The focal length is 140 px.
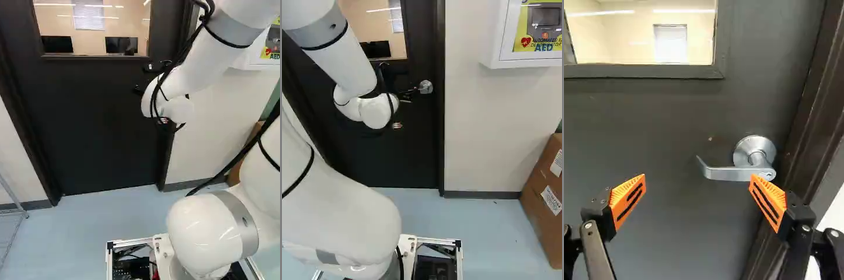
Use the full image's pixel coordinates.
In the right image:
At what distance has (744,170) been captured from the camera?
0.761ft

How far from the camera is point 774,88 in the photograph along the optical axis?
0.25m

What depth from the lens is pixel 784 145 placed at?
28.9cm

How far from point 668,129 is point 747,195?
9.67 inches

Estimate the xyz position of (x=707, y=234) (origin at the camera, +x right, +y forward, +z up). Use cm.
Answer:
(0.9, 39.4, -27.4)

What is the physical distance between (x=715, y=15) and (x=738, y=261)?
0.65 metres

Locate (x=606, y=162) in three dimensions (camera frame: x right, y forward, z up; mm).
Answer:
(-222, 300, -51)

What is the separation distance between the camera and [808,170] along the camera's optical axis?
24.3 centimetres

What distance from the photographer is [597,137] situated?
277mm

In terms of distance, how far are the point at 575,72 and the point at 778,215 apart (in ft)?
1.16

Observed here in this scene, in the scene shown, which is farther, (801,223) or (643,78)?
(643,78)

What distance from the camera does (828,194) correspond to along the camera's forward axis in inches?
9.09

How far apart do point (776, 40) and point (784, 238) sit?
0.26 meters

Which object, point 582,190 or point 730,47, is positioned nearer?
point 730,47

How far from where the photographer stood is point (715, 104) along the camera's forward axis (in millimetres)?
259

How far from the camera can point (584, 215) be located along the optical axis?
0.10 meters

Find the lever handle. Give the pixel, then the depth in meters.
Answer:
(727, 174), 0.235 meters

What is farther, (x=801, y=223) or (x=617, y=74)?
(x=617, y=74)
